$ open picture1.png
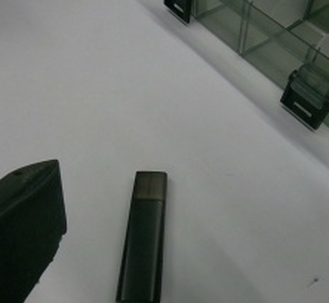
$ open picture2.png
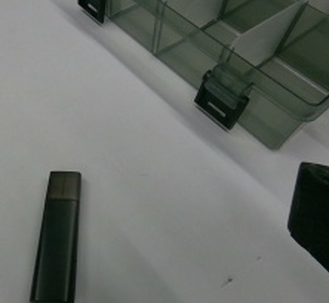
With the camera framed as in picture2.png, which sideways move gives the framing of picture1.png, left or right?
Left.
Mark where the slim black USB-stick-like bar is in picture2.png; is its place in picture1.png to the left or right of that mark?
Right.
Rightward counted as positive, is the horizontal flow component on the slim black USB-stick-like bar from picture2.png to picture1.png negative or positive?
Positive.
